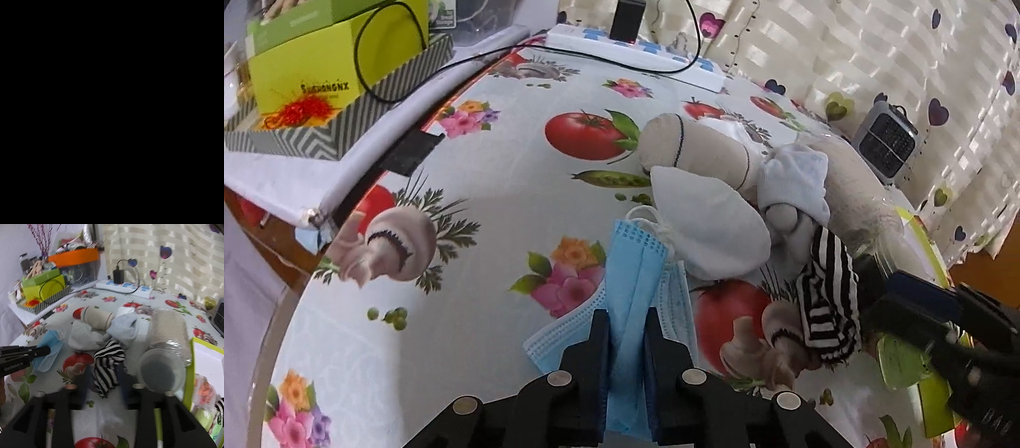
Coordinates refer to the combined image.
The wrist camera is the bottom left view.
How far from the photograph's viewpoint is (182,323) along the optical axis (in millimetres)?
186

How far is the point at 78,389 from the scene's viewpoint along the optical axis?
7.7 cm

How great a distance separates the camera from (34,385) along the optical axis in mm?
155

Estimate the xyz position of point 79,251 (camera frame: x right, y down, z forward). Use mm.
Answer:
(-138, -396, 359)

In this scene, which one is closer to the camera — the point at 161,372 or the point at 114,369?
the point at 161,372

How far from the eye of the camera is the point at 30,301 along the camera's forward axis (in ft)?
1.376

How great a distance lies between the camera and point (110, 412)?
0.437ft

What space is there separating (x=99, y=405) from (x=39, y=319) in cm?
36.3

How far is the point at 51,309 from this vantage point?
0.376m

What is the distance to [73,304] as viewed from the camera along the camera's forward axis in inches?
14.41

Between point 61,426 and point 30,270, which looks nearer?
point 61,426

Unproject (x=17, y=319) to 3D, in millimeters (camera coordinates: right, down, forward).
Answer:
(-922, -175, 733)

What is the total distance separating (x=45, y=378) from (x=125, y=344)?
17.1cm

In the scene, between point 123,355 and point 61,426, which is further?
point 123,355

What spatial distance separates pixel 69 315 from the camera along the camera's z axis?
315mm

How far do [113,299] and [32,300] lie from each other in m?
0.431

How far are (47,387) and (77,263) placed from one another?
1.688ft
